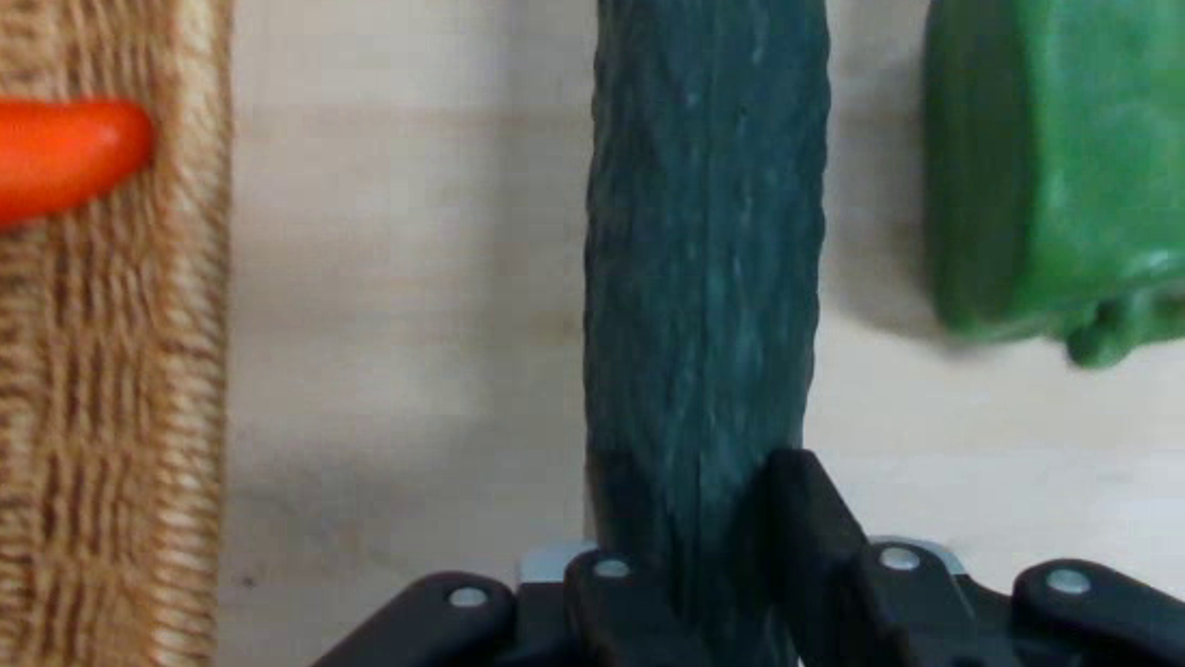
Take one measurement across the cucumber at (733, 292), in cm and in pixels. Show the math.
Physical size ≈ 3.4 cm
Edges: (589, 289), (817, 295)
Size in the image = √((817 - 589)² + (295 - 289)²) = 228 px
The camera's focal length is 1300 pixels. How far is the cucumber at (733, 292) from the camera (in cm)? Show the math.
Depth = focal length × physical size / size in the image = 1300 × 3.4 / 228 = 19.4 cm
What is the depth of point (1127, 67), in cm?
22.0
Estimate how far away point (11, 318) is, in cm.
26.0
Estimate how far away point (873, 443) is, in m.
0.27
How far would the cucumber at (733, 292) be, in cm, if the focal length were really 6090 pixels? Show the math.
Depth = focal length × physical size / size in the image = 6090 × 3.4 / 228 = 90.8 cm
